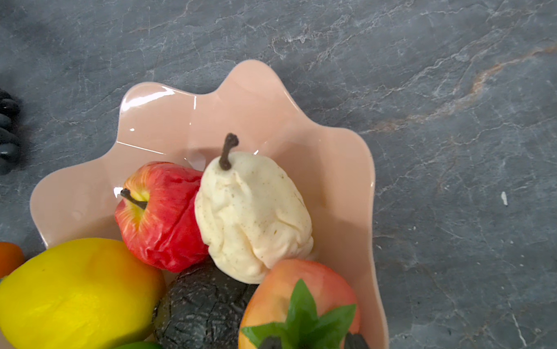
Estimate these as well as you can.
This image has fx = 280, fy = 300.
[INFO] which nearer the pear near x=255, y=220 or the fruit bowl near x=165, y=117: The pear
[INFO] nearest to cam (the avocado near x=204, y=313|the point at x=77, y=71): The avocado near x=204, y=313
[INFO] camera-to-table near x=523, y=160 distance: 0.174 m
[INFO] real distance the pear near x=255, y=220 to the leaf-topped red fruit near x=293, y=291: 0.035 m
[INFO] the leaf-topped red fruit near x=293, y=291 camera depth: 0.105 m
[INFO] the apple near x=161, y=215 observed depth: 0.168 m
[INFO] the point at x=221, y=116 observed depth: 0.223 m
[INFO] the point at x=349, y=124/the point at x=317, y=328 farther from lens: The point at x=349, y=124
